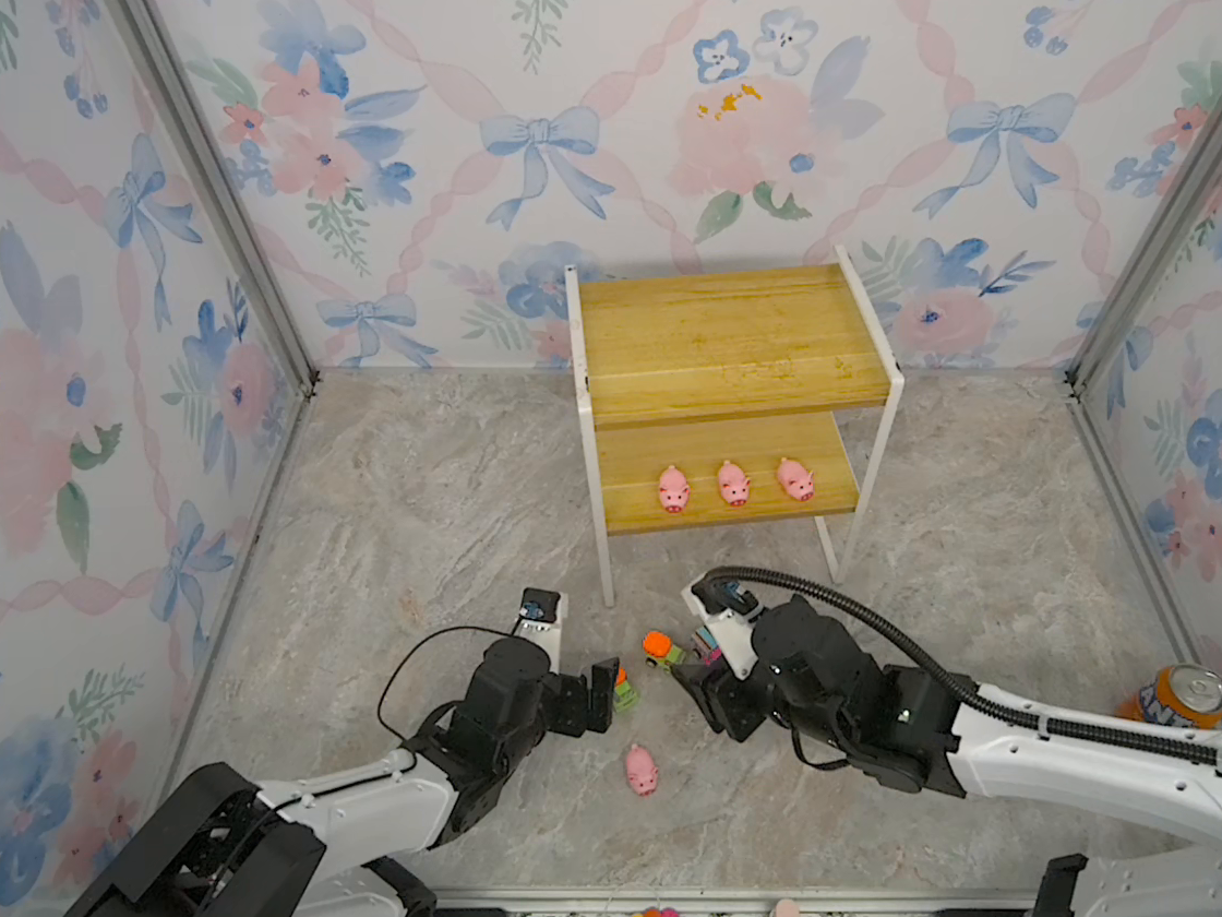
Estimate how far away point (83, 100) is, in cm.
78.8
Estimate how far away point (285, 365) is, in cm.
120.8
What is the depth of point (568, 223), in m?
1.058
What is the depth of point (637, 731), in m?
0.889
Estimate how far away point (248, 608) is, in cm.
99.0
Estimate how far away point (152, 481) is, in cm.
89.5
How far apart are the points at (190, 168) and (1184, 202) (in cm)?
119.4
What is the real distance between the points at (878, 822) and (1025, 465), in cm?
54.2
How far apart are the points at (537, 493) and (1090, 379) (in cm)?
84.3
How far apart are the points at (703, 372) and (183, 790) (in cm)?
51.6
